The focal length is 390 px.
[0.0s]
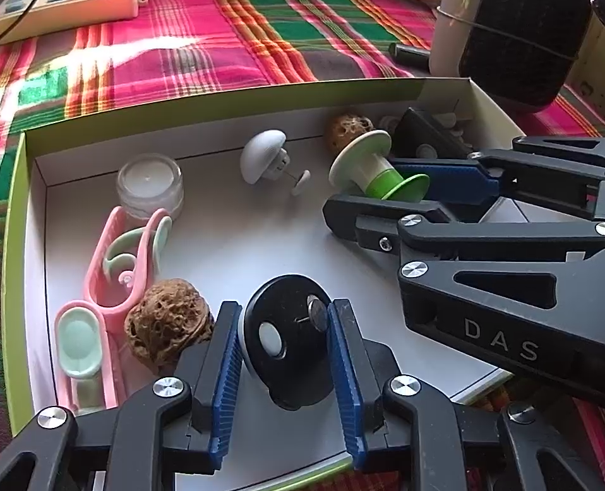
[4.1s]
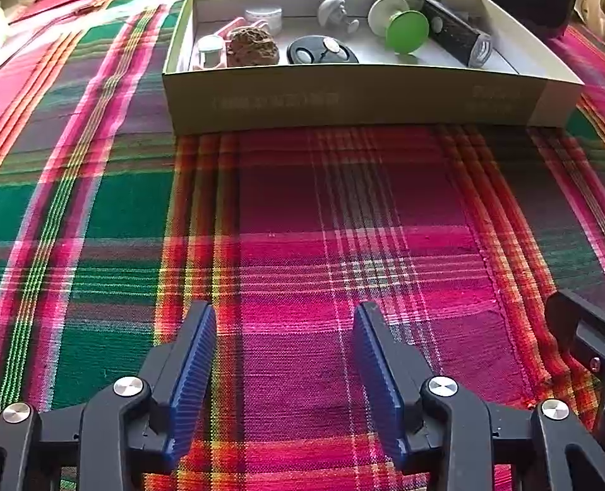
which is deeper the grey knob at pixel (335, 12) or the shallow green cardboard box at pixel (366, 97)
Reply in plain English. The grey knob is deeper.
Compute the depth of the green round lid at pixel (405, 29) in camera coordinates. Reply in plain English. That's 8.7 inches.
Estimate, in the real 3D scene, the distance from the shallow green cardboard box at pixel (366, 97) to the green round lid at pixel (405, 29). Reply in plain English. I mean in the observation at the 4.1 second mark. Best guess: 3.7 inches.
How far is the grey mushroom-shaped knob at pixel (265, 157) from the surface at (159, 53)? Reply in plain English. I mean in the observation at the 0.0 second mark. Estimated: 5.4 inches.
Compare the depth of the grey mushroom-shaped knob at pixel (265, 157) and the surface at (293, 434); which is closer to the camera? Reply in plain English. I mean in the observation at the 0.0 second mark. It looks like the surface at (293, 434) is nearer.
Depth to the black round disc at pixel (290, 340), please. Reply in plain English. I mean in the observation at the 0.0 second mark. 4.4 inches from the camera.
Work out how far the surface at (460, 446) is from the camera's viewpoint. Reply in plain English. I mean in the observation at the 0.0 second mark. I'd estimate 2.5 inches.
